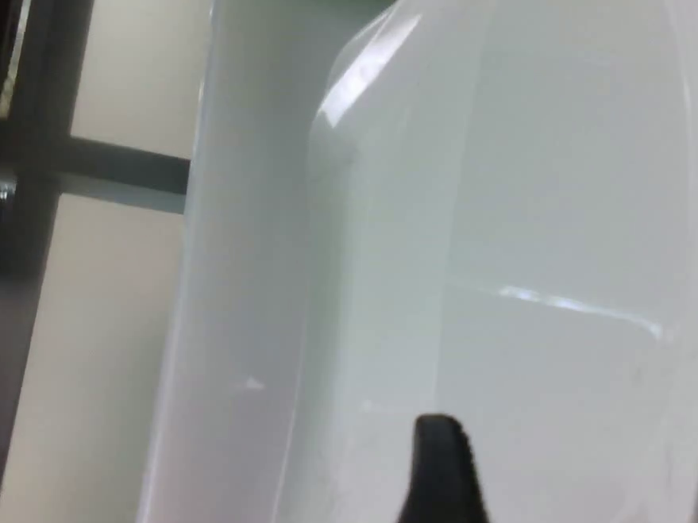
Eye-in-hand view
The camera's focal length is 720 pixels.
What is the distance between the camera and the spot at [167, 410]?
13.1 inches.
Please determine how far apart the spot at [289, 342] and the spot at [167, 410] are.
2.7 inches.
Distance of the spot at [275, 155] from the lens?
14.4 inches.
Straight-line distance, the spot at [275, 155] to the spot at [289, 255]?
2.0 inches.
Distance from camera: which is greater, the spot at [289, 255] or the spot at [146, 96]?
The spot at [146, 96].
